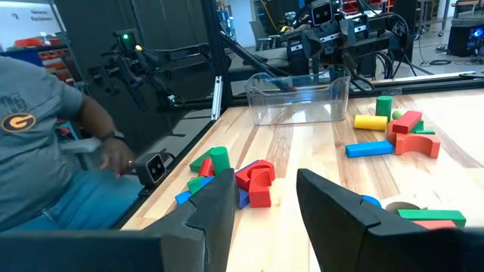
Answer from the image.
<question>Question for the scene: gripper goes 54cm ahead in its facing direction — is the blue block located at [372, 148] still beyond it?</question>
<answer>nope</answer>
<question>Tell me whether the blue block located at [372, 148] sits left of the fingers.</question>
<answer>nope</answer>
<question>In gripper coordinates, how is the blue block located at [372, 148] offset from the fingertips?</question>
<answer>right: 21.2cm, down: 11.4cm, forward: 30.5cm</answer>
